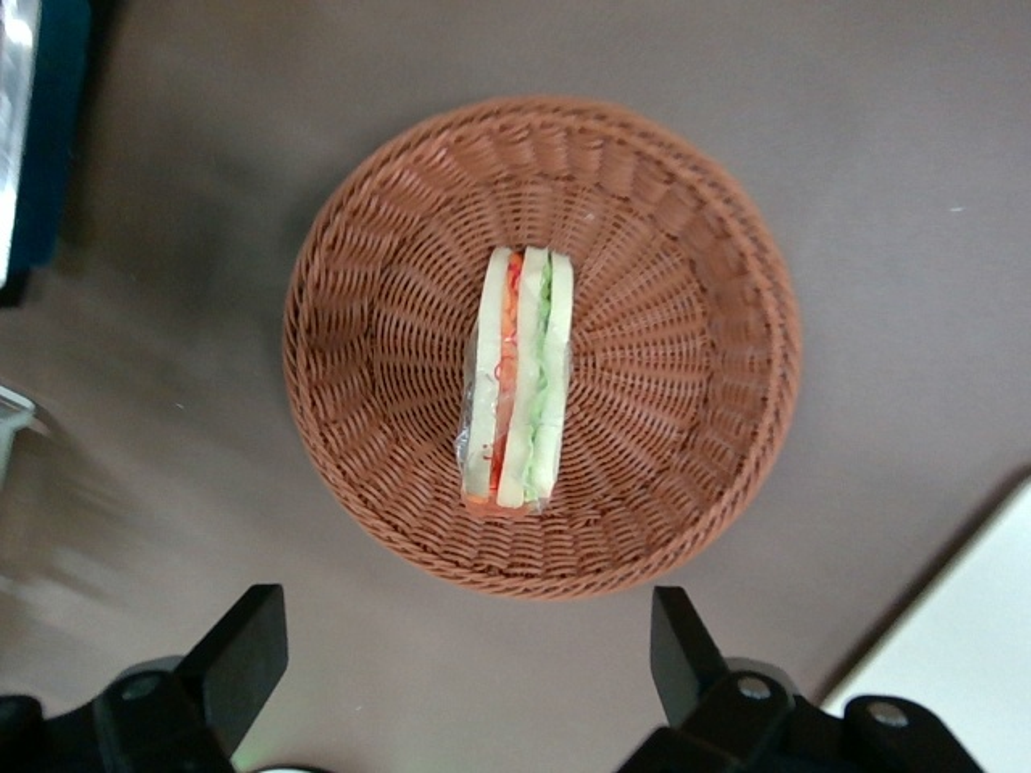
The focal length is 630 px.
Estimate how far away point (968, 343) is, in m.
0.377
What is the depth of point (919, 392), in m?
0.388
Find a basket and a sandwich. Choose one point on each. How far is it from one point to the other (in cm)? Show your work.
Basket: at (677, 242), depth: about 36.7 cm
Sandwich: at (516, 377), depth: about 32.5 cm
Gap in the image plane: about 12.4 cm
Depth gap = 36.7 - 32.5 = 4.2 cm
Total distance = sqrt(gap in the image plane^2 + depth gap^2) = sqrt(12.4^2 + 4.2^2) = 13.1 cm
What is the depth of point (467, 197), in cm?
37.5
